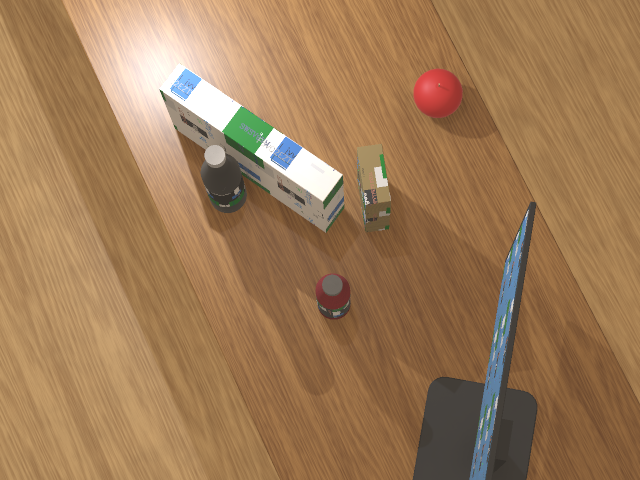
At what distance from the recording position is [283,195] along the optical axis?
7.886 ft

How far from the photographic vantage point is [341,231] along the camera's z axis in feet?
8.038

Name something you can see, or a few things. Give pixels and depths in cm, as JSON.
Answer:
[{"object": "bottle", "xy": [223, 180], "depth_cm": 230.5}]

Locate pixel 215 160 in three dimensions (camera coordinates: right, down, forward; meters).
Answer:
(-0.152, -0.115, 2.241)

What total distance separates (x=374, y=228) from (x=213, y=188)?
0.274 meters

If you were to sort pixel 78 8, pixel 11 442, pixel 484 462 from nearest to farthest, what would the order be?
pixel 484 462
pixel 78 8
pixel 11 442

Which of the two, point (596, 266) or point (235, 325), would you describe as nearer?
point (235, 325)

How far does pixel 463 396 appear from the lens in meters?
2.377

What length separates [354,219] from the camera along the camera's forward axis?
2454 millimetres

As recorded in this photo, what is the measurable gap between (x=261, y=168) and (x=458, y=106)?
348mm

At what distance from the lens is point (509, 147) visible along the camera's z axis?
10.501 feet

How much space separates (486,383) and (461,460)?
15.4 cm

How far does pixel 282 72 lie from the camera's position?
8.241 feet

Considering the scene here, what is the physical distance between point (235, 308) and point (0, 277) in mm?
907

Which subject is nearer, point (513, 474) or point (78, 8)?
point (513, 474)

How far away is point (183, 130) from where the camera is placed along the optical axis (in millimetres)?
2462

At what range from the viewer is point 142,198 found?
10.489 feet

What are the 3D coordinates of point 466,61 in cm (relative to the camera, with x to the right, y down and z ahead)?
(30.8, -37.5, 324.5)
